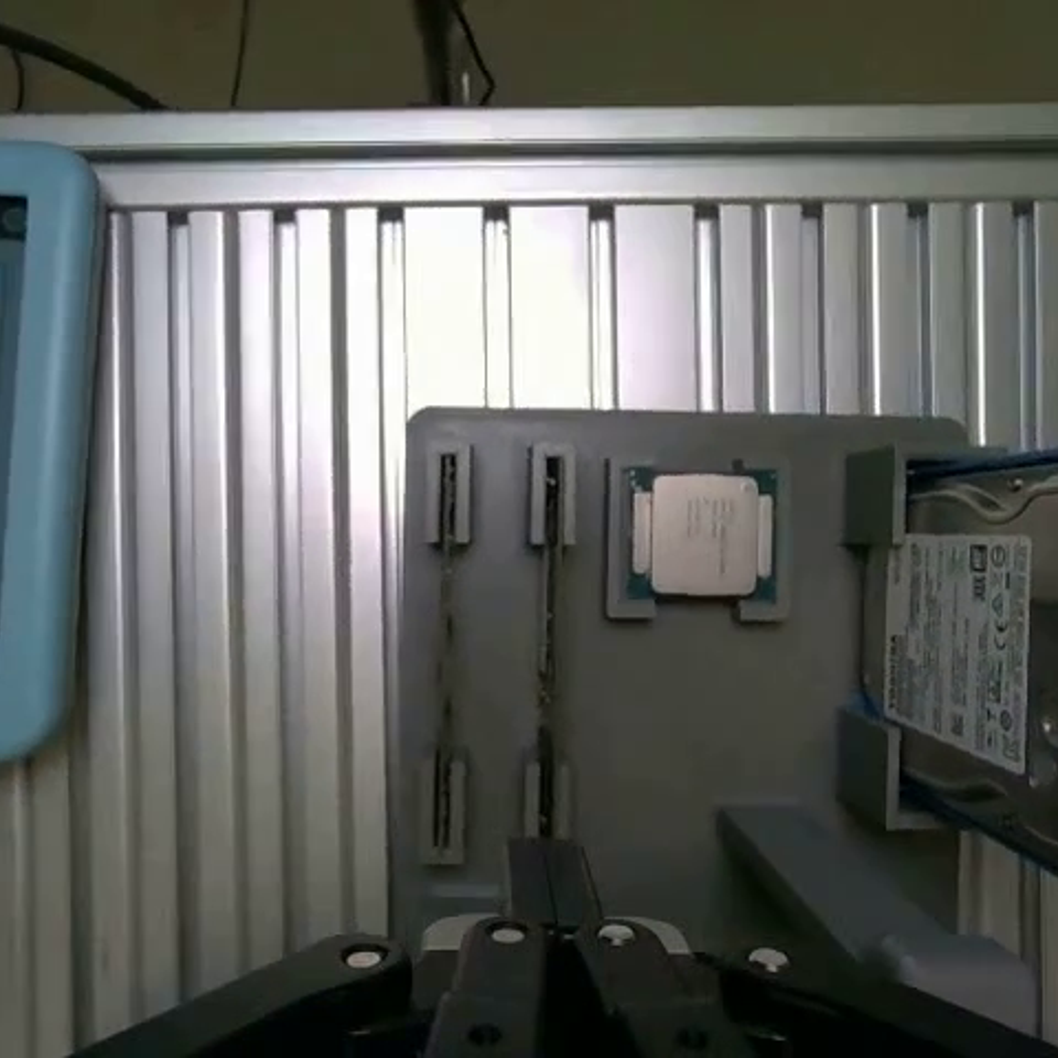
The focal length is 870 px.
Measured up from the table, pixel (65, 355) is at 3.4 cm.
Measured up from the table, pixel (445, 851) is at 3.0 cm.
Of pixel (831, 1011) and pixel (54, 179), pixel (831, 1011) is higher.
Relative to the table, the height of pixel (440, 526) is 2.8 cm.
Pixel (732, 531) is 2.3 cm above the table.
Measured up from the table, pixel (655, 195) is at 0.0 cm.
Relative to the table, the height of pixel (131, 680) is 0.0 cm.
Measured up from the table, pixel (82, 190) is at 3.0 cm.
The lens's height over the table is 32.8 cm.
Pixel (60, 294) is 3.4 cm above the table.
